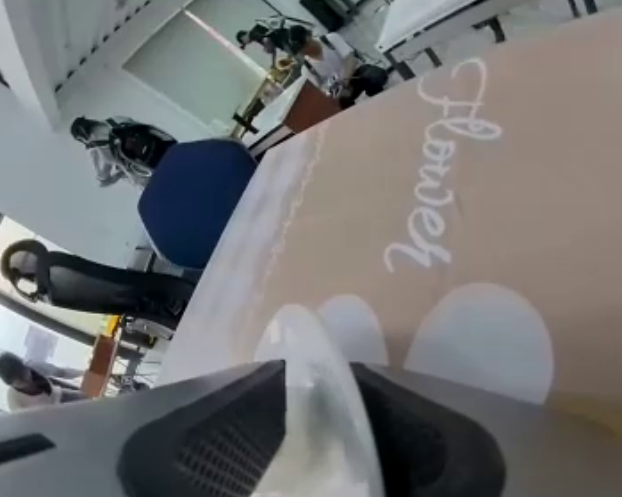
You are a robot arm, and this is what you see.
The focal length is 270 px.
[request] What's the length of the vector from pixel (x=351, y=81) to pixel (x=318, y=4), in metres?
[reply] 4.121 metres or so.
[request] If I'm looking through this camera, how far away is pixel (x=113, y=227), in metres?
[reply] About 2.726 metres from the camera.
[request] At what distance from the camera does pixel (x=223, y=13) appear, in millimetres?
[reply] Depth: 3513 millimetres.
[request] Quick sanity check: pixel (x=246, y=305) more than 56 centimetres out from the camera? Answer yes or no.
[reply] No
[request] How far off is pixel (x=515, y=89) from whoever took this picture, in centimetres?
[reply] Depth: 12.0 centimetres.
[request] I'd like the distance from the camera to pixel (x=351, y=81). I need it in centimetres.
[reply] The camera is 174.1 centimetres from pixel (x=351, y=81).
